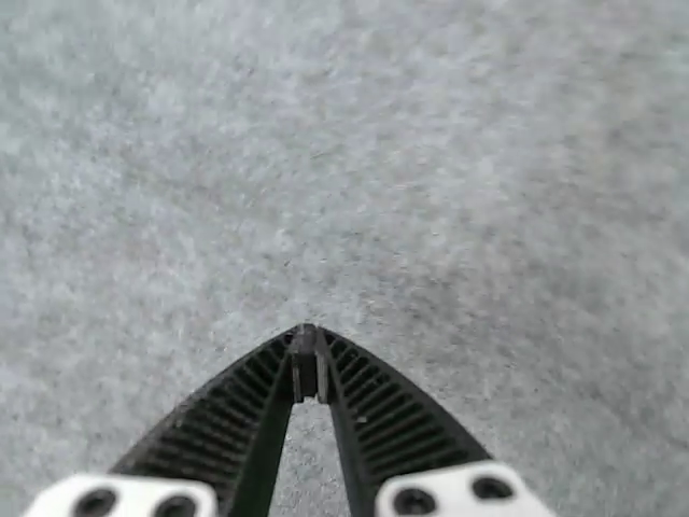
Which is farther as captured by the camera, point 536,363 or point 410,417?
point 536,363

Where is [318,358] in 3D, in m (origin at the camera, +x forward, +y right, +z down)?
(0.114, -0.004, 0.024)

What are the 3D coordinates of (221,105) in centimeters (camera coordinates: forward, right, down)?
(17.5, -4.0, -5.3)

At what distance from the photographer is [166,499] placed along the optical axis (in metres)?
0.071

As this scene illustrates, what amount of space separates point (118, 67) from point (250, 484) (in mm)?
151

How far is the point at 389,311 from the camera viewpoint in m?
0.178

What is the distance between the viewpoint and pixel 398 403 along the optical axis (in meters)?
0.097

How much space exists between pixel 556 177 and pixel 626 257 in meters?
0.040

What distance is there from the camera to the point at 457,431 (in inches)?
3.48

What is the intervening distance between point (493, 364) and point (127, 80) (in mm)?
166

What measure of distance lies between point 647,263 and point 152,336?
0.599ft

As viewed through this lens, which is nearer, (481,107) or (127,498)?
(127,498)

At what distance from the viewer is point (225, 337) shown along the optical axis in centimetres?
17.6

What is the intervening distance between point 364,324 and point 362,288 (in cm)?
1.3

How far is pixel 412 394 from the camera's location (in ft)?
0.324

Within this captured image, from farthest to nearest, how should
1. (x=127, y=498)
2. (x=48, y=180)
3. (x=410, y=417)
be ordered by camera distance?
(x=48, y=180) > (x=410, y=417) > (x=127, y=498)

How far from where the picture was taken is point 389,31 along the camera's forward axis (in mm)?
176

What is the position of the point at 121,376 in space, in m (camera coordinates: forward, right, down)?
(0.175, -0.075, 0.043)

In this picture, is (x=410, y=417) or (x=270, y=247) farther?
(x=270, y=247)

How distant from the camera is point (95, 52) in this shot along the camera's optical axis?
0.569 ft

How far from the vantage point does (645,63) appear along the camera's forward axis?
182 millimetres

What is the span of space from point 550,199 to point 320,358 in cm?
11.5

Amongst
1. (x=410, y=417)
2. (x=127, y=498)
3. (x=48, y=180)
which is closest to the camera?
(x=127, y=498)
